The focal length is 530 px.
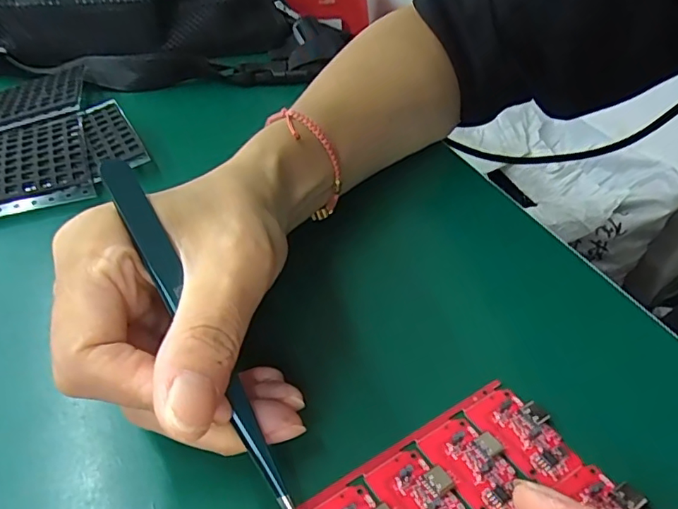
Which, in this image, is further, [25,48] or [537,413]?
[25,48]

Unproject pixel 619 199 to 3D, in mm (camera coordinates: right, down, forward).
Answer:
(369, -70, 726)

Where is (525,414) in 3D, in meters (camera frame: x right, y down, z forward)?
(0.065, 0.057, 0.185)

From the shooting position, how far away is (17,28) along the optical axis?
426 millimetres

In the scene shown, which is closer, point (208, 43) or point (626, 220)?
point (208, 43)

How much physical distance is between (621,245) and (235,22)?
0.582 meters

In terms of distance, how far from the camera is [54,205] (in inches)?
11.18

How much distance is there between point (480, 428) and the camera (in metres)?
0.185

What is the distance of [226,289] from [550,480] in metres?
0.120

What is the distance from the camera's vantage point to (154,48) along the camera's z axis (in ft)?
1.444

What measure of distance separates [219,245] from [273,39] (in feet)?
1.169

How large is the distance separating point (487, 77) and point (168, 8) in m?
0.274

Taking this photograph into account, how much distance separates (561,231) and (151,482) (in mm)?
658

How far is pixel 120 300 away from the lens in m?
0.150

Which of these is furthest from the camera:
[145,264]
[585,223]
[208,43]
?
[585,223]

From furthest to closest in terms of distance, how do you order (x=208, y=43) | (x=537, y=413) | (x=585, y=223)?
(x=585, y=223) > (x=208, y=43) > (x=537, y=413)

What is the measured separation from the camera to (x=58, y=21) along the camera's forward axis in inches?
16.96

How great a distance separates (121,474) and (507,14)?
0.927ft

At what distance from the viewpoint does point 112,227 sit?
0.516ft

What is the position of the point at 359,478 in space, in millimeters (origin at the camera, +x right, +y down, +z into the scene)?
(6, 74, 169)

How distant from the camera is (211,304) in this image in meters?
0.148

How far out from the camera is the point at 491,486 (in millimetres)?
167

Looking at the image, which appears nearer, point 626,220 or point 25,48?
point 25,48
